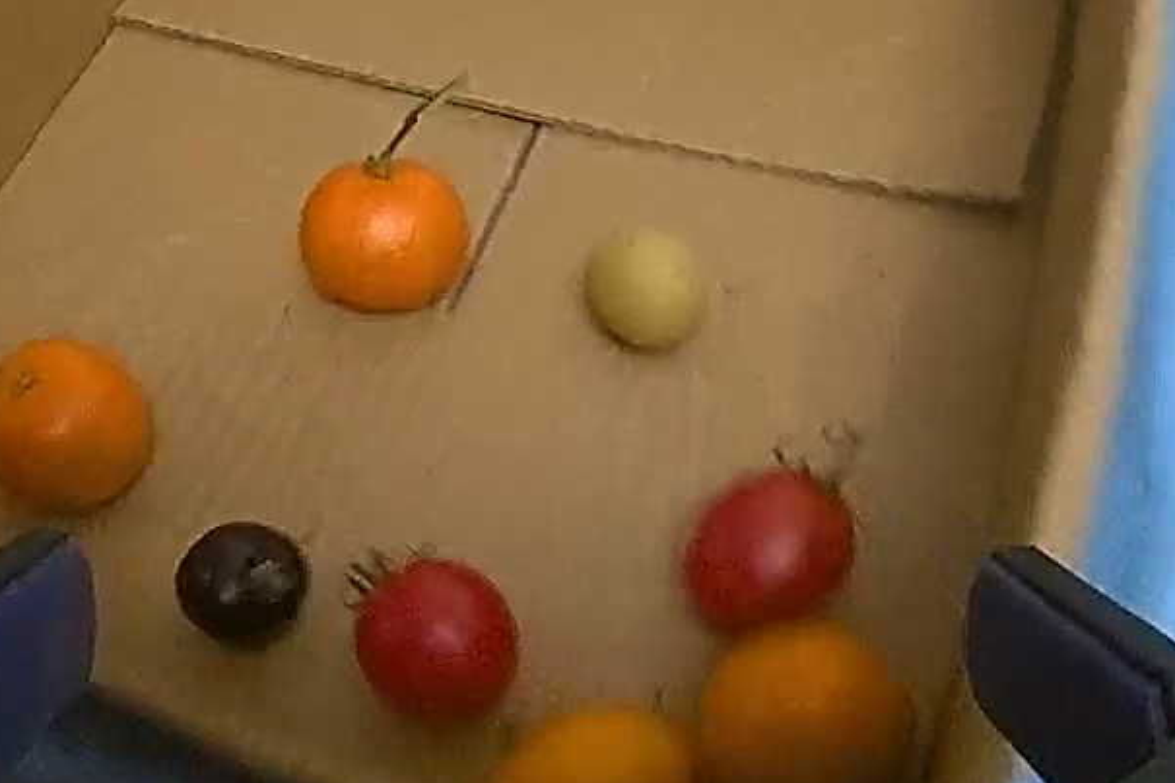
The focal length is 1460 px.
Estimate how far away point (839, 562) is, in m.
0.271
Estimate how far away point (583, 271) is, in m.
0.352
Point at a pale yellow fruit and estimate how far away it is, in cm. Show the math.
Location: (647, 290)
Endpoints: (603, 243), (692, 333)
Apparent size = √((692 - 603)² + (333 - 243)²) = 127 px
Physical size ≈ 2.8 cm
Depth = focal length · physical size / apparent size = 1460 · 2.8 / 127 = 32.2 cm
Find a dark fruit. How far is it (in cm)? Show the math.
Location: (237, 579)
Endpoints: (189, 550), (297, 615)
Apparent size = √((297 - 189)² + (615 - 550)²) = 126 px
Physical size ≈ 2.6 cm
Depth = focal length · physical size / apparent size = 1460 · 2.6 / 126 = 30.1 cm
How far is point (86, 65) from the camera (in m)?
0.412
